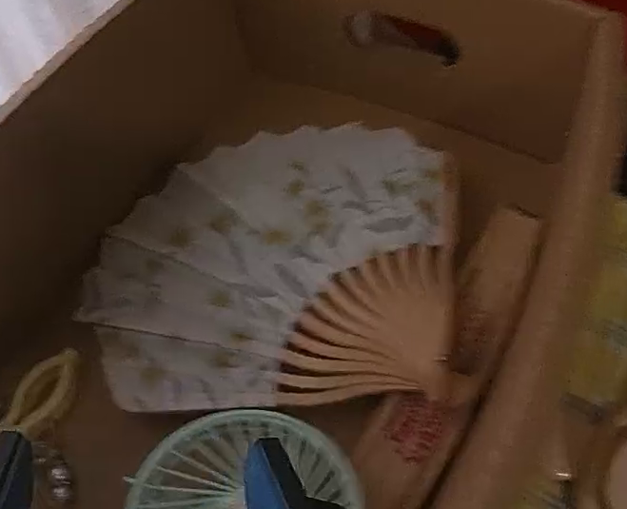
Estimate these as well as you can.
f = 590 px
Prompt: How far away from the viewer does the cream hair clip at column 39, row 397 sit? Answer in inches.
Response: Roughly 10.1 inches.

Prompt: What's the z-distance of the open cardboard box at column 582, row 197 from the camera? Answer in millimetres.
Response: Roughly 178 millimetres.

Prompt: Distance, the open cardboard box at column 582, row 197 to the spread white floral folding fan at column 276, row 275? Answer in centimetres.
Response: Roughly 14.8 centimetres.

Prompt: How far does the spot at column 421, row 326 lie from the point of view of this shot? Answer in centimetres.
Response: Roughly 24.3 centimetres.

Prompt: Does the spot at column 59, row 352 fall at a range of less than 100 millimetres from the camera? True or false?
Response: False.

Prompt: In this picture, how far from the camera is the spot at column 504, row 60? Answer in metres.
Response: Roughly 0.294 metres.

